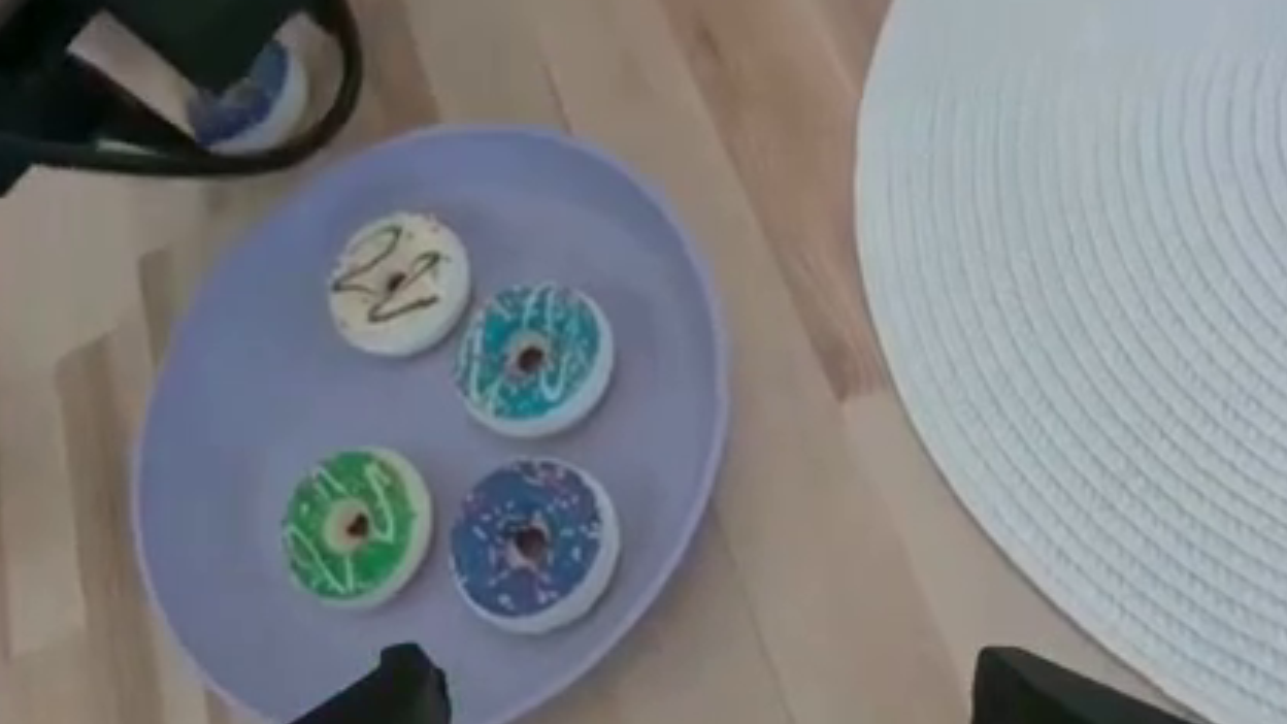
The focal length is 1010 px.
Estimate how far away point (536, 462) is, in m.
0.286
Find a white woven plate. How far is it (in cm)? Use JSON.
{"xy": [1229, 171], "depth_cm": 26.6}
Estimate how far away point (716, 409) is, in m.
0.269
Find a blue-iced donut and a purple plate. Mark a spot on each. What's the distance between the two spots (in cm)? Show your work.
Blue-iced donut: pixel (536, 539), depth ≈ 28.2 cm
Purple plate: pixel (276, 397), depth ≈ 33.7 cm
Difference across the image ≈ 10.2 cm
Depth difference = 33.7 - 28.2 = 5.5 cm
Total distance = √(difference across the image² + depth difference²) = √(10.2² + 5.5²) = 11.6 cm
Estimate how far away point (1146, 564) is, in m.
0.246
